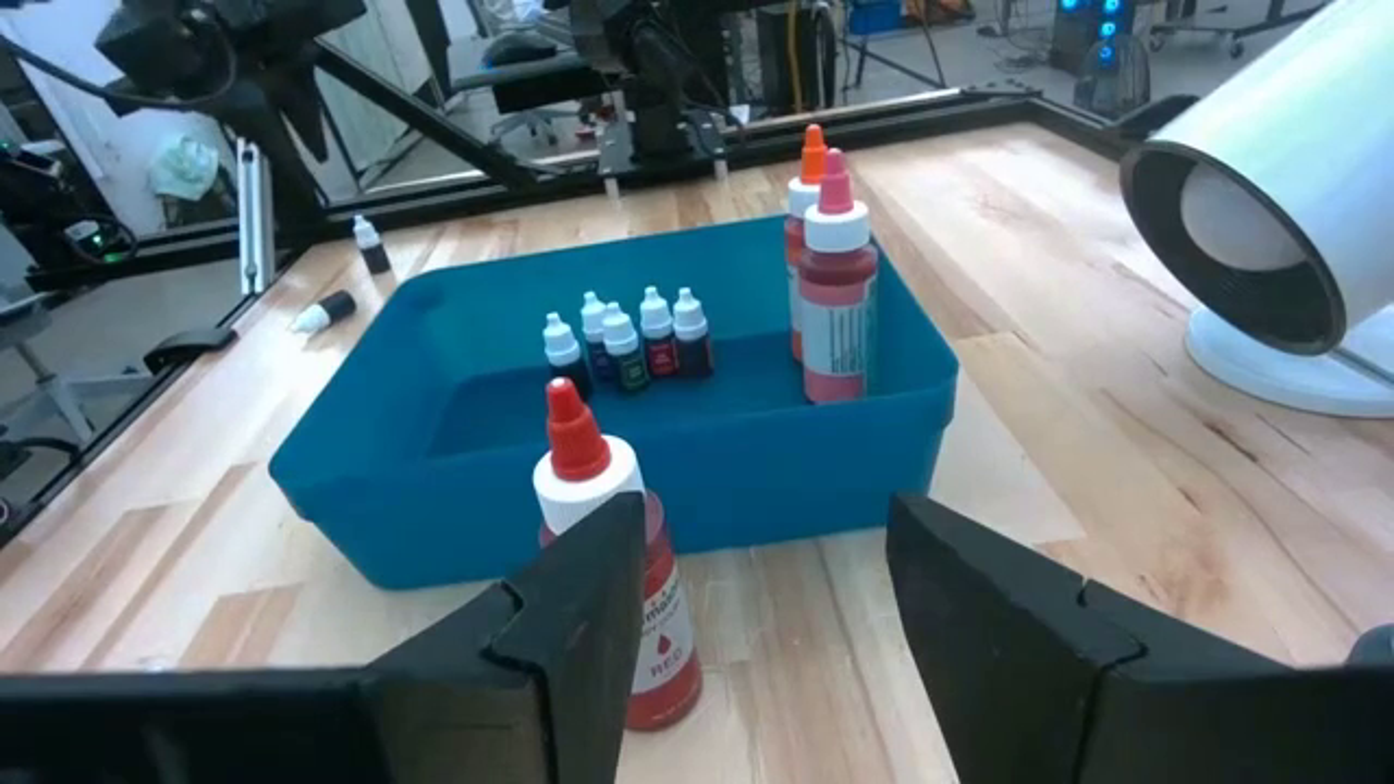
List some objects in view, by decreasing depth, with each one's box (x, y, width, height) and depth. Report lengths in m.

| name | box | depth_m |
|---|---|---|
| black computer tower | [756, 7, 80, 108] | 1.660 |
| small dropper bottle | [353, 216, 39, 58] | 0.605 |
| office chair | [0, 290, 150, 154] | 0.546 |
| small dropper bottle | [673, 287, 41, 90] | 0.380 |
| red bottle | [640, 285, 37, 92] | 0.375 |
| small dropper bottle | [582, 292, 34, 89] | 0.370 |
| small dropper bottle | [603, 303, 46, 89] | 0.368 |
| small dropper bottle | [542, 311, 50, 90] | 0.367 |
| blue plastic bin | [270, 218, 688, 370] | 0.357 |
| red bottle | [784, 124, 44, 238] | 0.331 |
| red bottle | [799, 148, 79, 255] | 0.301 |
| white desk lamp | [1122, 0, 272, 418] | 0.241 |
| red bottle | [534, 377, 170, 353] | 0.176 |

